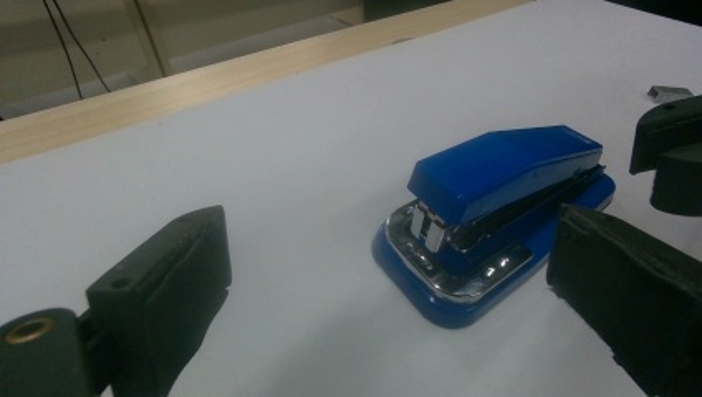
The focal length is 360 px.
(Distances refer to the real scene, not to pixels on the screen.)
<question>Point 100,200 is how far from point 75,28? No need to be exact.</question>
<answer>My estimate is 47 in.</answer>
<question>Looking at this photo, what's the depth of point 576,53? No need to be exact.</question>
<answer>13 in from the camera.</answer>
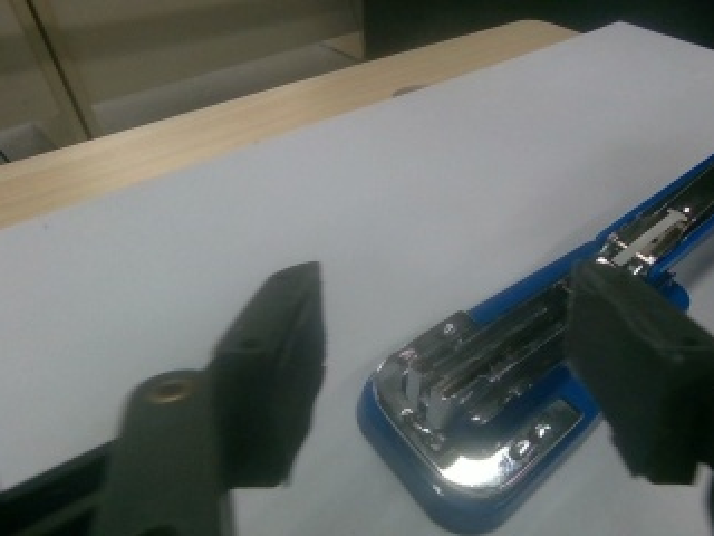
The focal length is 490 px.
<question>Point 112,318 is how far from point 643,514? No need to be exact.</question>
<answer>My estimate is 8 in.</answer>
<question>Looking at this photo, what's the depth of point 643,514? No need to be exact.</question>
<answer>5 in from the camera.</answer>
